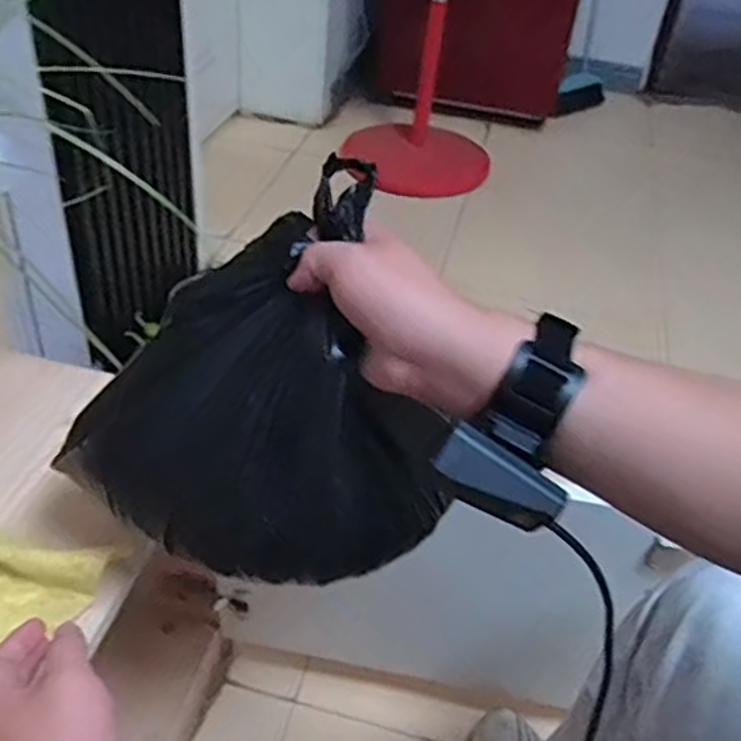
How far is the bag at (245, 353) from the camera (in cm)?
45.9
